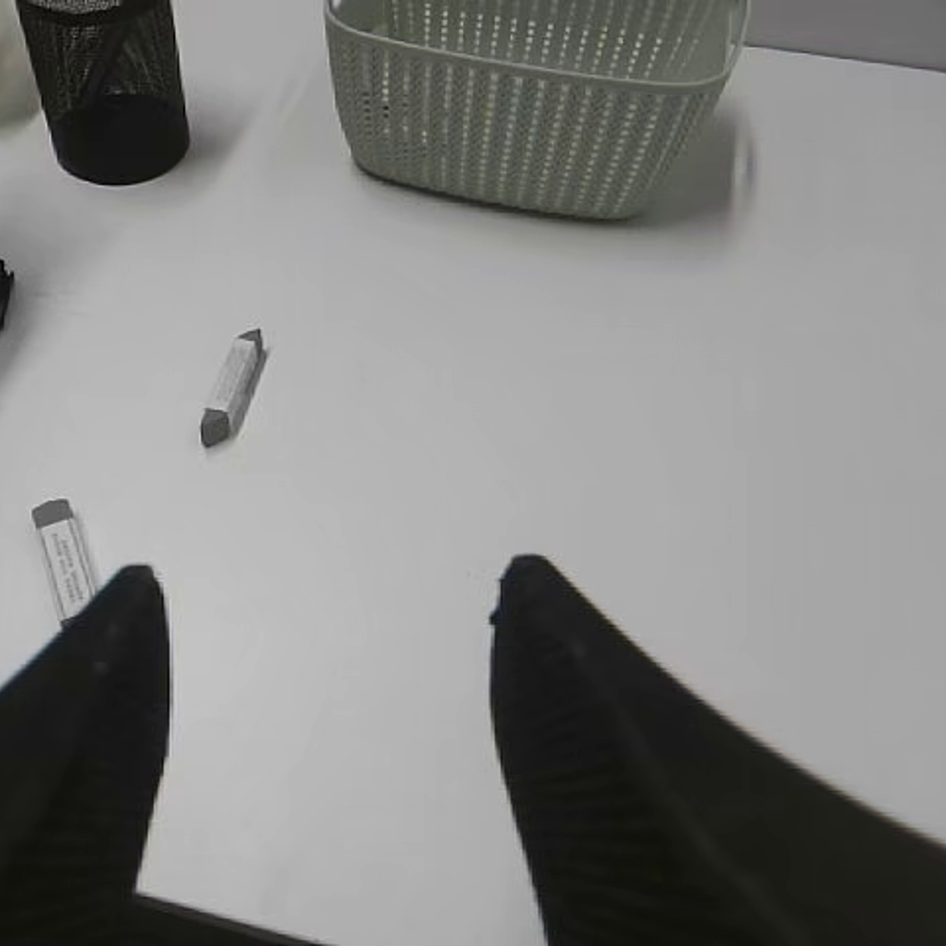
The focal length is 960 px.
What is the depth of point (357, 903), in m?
0.299
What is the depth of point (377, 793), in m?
0.320
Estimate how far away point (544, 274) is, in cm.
48.0
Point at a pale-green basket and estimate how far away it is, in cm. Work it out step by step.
Pixel: (537, 99)
Edge pixels: (337, 110), (712, 110)
Apparent size = 712 - 337 = 375 px
True size ~ 18.1 cm
Distance = focal length * true size / apparent size = 960 * 18.1 / 375 = 46.3 cm
